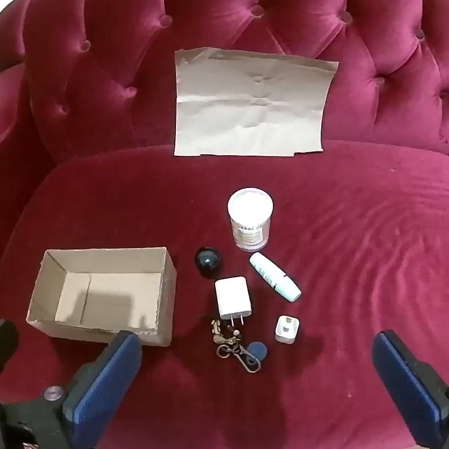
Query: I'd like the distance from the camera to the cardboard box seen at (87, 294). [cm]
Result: 37.8 cm.
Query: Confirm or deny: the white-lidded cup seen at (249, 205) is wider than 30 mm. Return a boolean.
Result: True
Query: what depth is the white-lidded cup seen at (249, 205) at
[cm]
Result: 37.6 cm.
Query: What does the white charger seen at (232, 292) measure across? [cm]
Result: 4.3 cm.
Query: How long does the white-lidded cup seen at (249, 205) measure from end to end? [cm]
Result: 9.3 cm.
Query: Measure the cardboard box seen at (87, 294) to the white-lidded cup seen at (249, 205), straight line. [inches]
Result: 11.3 in.
